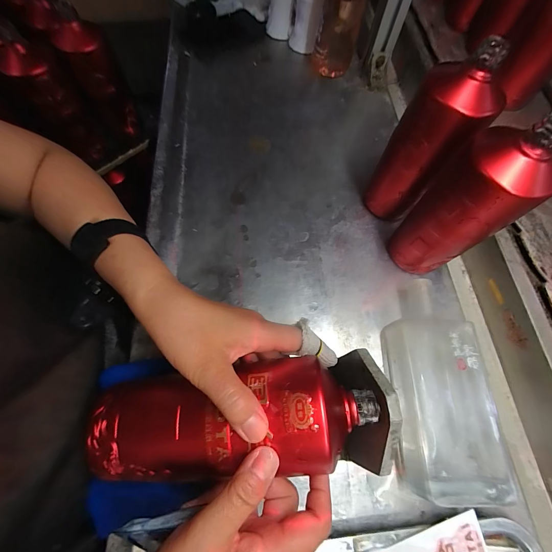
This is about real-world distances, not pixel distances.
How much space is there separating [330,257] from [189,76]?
0.442 m

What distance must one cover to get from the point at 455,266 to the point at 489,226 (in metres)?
0.182

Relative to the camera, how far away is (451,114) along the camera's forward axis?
297 millimetres

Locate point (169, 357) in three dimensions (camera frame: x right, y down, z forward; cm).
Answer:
(-7.3, 5.5, 19.6)

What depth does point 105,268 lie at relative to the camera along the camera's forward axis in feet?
0.785

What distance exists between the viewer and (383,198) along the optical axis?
41.0 centimetres

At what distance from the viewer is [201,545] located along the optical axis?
0.513 feet

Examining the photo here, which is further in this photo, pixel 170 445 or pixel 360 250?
pixel 360 250

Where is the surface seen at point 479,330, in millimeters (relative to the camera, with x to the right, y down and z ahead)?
(295, 79, 415)

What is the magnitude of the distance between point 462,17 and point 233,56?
0.498 meters

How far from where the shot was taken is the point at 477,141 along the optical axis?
0.892 ft

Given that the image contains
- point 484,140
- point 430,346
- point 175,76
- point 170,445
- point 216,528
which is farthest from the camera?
point 175,76

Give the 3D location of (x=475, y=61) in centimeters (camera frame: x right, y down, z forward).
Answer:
(19.6, -21.1, 28.1)

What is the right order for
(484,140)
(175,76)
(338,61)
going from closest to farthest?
(484,140)
(175,76)
(338,61)

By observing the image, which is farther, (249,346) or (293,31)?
(293,31)

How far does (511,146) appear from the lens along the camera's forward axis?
0.827 ft

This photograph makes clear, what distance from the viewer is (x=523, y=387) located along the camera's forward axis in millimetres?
362

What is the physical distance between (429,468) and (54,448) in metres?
0.335

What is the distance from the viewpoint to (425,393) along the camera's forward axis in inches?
11.72

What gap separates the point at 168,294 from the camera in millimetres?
213

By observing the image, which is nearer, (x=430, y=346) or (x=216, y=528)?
(x=216, y=528)

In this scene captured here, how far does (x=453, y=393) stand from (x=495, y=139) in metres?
0.251

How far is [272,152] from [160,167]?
0.603 ft
